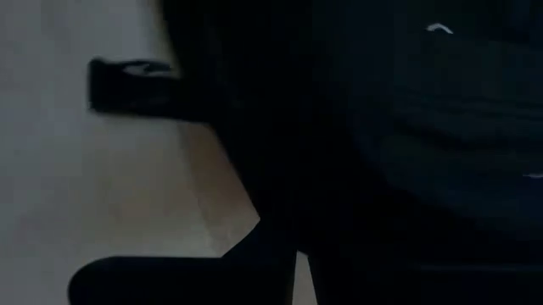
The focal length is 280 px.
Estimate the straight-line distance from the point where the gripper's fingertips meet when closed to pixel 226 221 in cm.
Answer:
6.9

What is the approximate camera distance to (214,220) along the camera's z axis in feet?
0.525

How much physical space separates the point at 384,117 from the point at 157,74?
15.2cm

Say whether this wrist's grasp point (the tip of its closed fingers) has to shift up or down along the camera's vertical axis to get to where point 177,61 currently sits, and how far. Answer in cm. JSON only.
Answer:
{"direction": "up", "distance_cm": 7.1}

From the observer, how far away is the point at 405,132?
20.3 centimetres

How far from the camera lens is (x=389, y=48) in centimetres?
20.1

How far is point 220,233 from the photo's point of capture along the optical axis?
161mm

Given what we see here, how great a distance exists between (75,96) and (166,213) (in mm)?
76

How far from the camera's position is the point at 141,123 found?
14.9 centimetres

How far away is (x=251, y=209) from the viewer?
0.168m

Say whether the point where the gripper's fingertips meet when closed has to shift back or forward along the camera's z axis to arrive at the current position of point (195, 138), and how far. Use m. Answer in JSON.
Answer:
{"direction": "forward", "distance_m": 0.048}

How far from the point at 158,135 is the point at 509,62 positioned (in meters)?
0.282

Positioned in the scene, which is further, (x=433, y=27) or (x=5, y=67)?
(x=433, y=27)

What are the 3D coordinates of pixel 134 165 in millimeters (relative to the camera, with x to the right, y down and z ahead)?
(-75, 6, 148)

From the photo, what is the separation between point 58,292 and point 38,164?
0.064 metres

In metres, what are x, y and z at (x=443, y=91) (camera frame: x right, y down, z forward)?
(0.131, -0.049, 0.214)

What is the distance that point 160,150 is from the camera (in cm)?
15.2

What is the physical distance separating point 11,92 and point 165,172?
3.12 inches

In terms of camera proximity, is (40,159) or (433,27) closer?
(40,159)

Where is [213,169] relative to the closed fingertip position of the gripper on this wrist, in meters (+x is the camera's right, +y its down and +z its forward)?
(-0.046, -0.010, 0.051)

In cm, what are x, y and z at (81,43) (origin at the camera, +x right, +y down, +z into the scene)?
(-9.9, -5.6, 14.0)

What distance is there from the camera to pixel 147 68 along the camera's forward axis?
5.91 inches

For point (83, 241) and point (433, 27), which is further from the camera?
point (433, 27)

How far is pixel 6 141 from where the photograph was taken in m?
0.130

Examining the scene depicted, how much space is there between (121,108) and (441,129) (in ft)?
0.716
